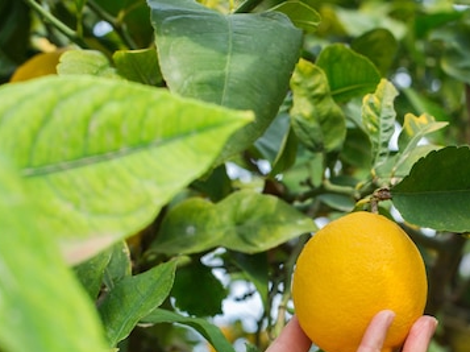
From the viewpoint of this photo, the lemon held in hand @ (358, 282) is 28 inches away.
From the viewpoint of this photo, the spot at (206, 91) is 27 inches away.
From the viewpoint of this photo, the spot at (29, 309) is 17 inches away.
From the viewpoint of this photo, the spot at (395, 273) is 29 inches away.
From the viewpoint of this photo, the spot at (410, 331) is 30 inches away.
